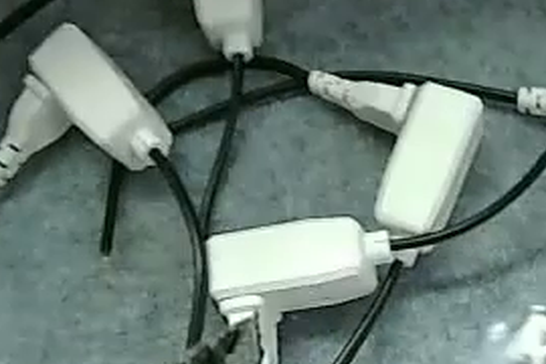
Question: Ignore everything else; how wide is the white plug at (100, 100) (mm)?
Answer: The span of the white plug at (100, 100) from edge to edge is 22mm.

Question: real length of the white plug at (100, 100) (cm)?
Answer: The overall length of the white plug at (100, 100) works out to 5.4cm.

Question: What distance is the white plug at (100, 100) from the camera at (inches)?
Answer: The white plug at (100, 100) lies at roughly 11.8in from the camera.

